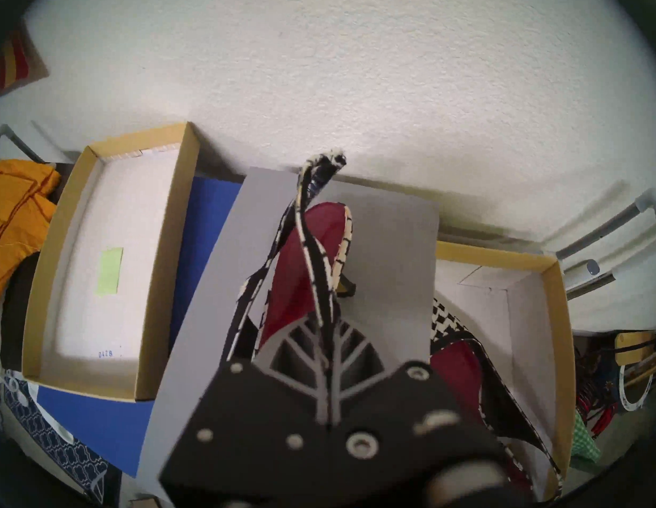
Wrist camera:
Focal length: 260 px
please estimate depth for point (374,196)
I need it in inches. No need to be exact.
Approximately 9 in.

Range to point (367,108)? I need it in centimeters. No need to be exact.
22 cm.

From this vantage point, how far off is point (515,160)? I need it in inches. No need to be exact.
That's 9 in.

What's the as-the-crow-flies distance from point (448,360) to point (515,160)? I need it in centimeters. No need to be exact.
It's about 22 cm.

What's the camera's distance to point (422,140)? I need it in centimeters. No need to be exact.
It's roughly 24 cm from the lens.

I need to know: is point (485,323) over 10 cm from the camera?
yes

